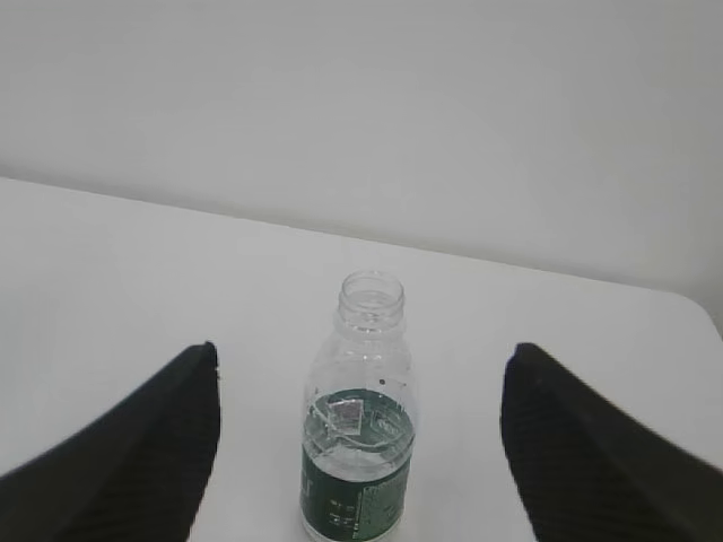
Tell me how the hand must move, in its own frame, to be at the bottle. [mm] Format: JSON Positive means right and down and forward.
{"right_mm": 2, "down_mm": 95, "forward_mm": 108}

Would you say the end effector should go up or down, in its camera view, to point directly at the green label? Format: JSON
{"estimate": "down"}

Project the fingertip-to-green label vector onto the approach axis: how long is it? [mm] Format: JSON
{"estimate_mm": 104}

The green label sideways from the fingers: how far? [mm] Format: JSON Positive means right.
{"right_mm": -6}

